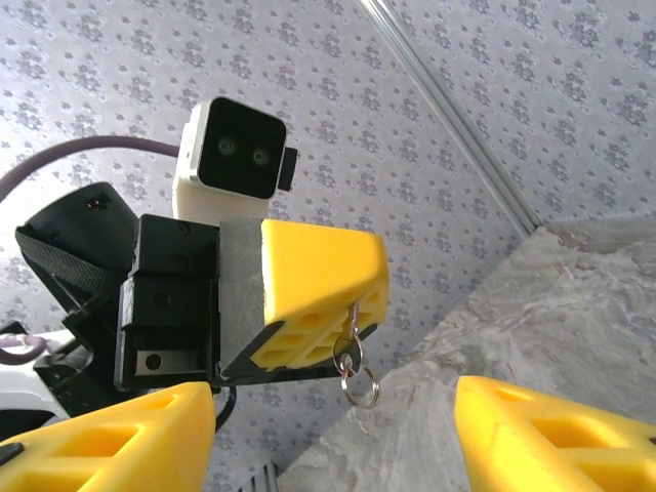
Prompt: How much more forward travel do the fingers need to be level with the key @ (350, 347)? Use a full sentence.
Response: The along-axis distance from the fingertips to the key @ (350, 347) works out to 3.6 centimetres.

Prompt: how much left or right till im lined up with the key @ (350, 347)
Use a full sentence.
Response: The side-to-side move that centers the gripper on the key @ (350, 347) is 0.6 centimetres right.

